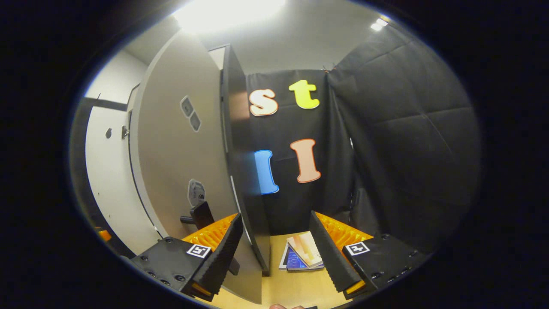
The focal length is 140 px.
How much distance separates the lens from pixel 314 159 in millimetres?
834

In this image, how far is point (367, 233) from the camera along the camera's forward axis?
60.5 cm

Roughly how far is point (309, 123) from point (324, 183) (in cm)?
45.7

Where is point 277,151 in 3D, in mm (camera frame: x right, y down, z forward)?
(15, -43, 800)

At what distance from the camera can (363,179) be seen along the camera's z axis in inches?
27.90

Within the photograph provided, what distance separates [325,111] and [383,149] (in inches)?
19.59

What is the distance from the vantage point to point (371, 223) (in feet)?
1.992

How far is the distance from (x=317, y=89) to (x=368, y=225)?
1.122m

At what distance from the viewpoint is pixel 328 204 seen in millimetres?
849

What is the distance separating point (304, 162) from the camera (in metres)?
0.823

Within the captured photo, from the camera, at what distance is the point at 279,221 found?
0.794m

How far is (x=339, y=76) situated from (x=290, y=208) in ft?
3.519

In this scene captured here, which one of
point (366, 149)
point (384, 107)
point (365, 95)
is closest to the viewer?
point (384, 107)

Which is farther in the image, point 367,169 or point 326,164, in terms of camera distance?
point 326,164

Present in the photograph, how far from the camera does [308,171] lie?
827 mm

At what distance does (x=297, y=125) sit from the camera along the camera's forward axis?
821mm

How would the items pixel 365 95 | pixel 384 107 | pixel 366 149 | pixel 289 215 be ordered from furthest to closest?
pixel 289 215
pixel 366 149
pixel 365 95
pixel 384 107

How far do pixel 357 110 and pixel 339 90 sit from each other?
0.235m

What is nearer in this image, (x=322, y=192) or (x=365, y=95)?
(x=365, y=95)

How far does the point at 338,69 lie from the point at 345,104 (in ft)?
1.043

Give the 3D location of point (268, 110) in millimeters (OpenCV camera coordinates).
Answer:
(-40, -333, 799)

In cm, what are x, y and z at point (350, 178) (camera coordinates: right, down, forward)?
(49.7, 15.7, 78.8)
